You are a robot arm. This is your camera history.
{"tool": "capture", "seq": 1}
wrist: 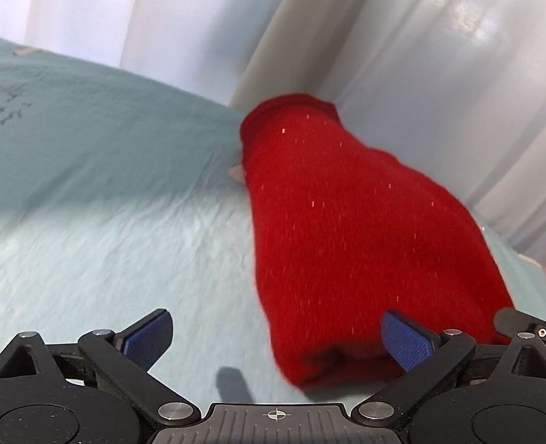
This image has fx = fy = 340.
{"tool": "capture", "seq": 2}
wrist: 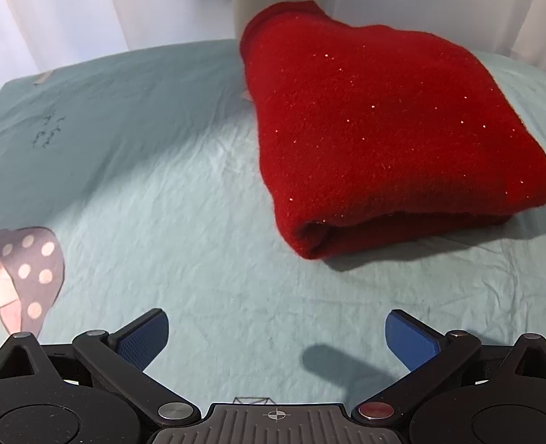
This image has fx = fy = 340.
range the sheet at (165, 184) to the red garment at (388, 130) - 202 mm
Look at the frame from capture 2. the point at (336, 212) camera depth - 190 mm
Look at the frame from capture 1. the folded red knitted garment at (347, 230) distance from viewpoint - 196 mm
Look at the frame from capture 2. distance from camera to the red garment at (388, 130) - 201 mm
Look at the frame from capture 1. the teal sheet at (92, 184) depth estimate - 261 mm
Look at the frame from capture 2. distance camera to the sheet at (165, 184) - 304 mm
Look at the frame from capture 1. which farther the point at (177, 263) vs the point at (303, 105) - The point at (303, 105)
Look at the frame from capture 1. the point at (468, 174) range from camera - 579 mm
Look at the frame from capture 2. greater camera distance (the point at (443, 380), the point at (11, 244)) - The point at (11, 244)
